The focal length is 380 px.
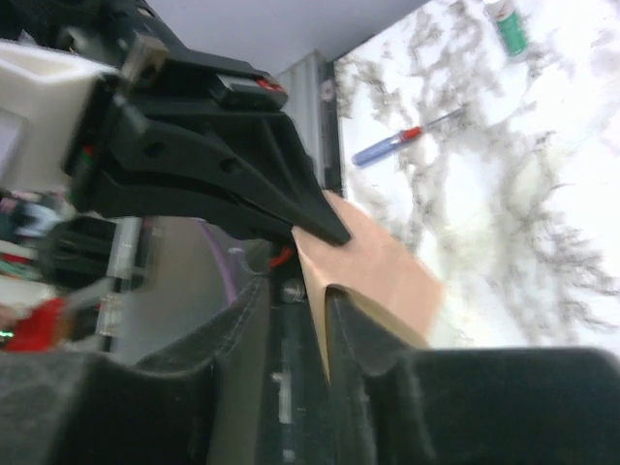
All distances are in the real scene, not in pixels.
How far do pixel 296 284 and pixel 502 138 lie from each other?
0.273m

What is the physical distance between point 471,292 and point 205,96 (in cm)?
27.4

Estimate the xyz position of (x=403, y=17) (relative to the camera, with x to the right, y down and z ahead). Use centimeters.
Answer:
(11.9, -28.6, 49.5)

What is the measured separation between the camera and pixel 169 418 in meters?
0.052

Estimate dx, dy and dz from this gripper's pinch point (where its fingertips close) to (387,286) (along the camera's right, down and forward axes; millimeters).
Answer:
(46, 8, 55)

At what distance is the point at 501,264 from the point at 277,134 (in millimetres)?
232

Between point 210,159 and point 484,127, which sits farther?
point 484,127

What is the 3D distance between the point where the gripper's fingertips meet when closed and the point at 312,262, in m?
0.035

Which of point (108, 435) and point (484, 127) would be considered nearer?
point (108, 435)

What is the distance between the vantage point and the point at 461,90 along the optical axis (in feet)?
1.322

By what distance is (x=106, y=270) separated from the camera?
5.460 ft

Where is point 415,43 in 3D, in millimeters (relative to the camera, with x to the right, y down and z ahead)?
(127, -239, 468)

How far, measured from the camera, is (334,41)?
0.577 metres

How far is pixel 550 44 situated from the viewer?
35.6 centimetres

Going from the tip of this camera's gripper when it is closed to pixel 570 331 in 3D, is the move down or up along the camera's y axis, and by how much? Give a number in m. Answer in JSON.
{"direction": "down", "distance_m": 0.052}

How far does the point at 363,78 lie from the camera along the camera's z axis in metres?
0.507

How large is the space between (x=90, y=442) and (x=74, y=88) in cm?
13.3

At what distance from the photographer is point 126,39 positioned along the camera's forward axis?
156mm

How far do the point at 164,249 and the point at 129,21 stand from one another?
59.2 cm

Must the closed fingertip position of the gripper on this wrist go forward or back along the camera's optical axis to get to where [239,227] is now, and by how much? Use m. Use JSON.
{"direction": "forward", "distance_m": 0.043}

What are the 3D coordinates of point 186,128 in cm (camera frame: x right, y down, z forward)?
(-5.1, -4.3, 15.4)

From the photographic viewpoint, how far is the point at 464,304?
13.17 inches

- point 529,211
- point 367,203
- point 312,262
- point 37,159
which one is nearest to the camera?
point 37,159

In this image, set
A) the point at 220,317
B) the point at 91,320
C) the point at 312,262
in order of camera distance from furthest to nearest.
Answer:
the point at 91,320
the point at 312,262
the point at 220,317

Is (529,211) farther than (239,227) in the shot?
Yes

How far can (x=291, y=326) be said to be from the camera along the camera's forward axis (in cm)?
45.5

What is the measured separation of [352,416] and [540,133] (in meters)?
0.365
